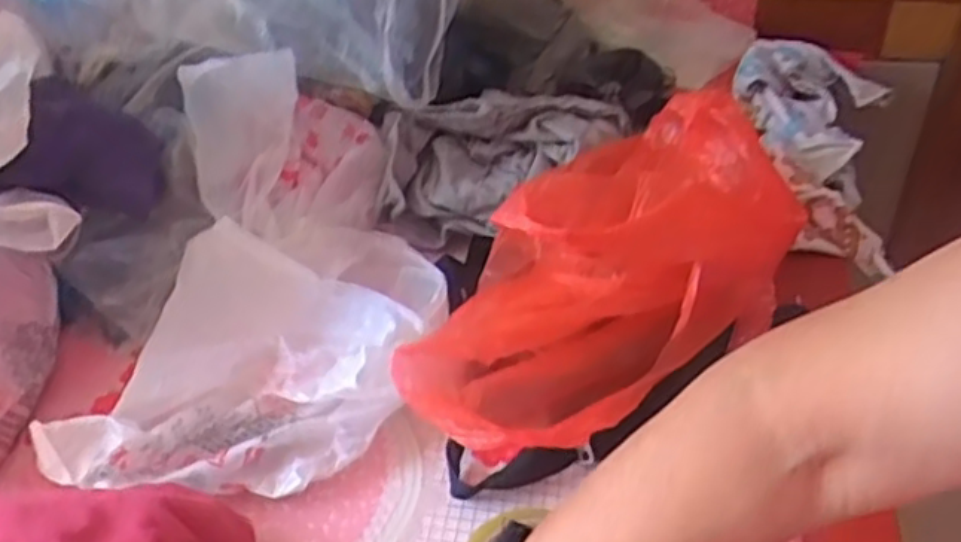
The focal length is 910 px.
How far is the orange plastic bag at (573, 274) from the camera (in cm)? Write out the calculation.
Opposite edges: (408, 405), (777, 169)
Real span ≈ 34.9 cm
Apparent span = sqrt((777 - 408)^2 + (405 - 169)^2) = 438 px
Depth = focal length * real span / apparent span = 910 * 34.9 / 438 = 72.5 cm
